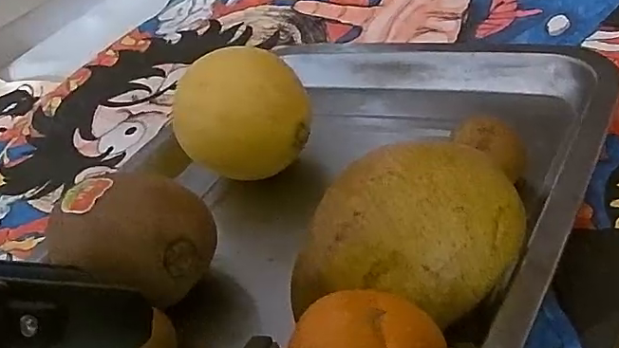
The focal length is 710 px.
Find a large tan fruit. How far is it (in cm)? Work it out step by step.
Location: (425, 223)
Edges: (314, 213), (522, 246)
Apparent span = sqrt((522 - 314)^2 + (246 - 213)^2) = 211 px
True span: about 5.8 cm
Depth = focal length * true span / apparent span = 710 * 5.8 / 211 = 19.5 cm
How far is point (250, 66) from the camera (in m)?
0.28
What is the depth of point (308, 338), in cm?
14.3
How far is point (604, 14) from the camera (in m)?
0.30
